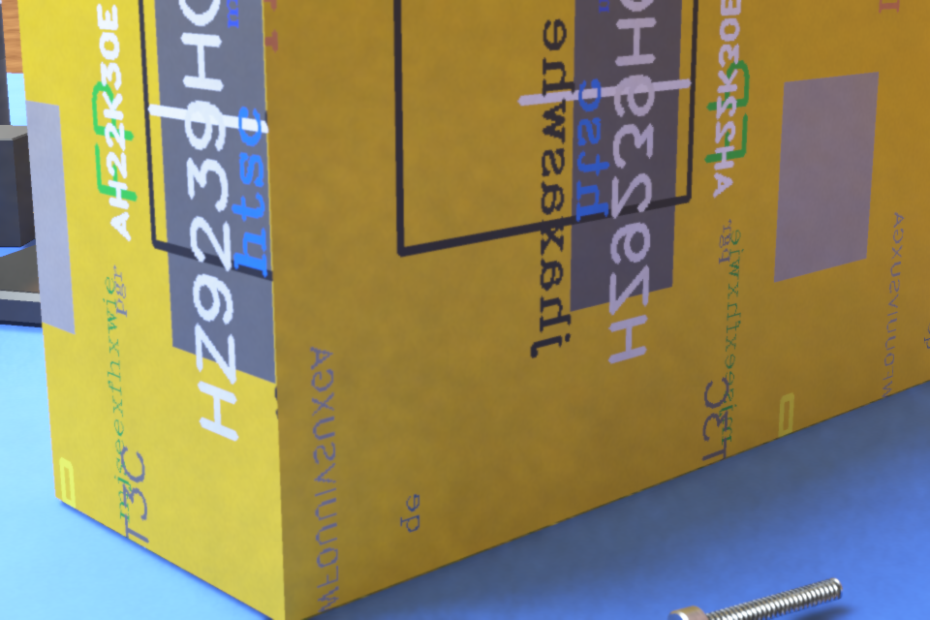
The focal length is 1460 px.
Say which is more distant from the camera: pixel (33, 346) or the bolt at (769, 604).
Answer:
pixel (33, 346)
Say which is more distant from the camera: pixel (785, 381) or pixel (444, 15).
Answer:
pixel (785, 381)
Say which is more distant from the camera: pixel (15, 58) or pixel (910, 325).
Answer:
pixel (15, 58)
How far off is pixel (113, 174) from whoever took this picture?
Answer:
0.200 m
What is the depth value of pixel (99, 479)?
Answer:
0.218 m
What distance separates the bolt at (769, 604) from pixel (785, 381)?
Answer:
0.076 m
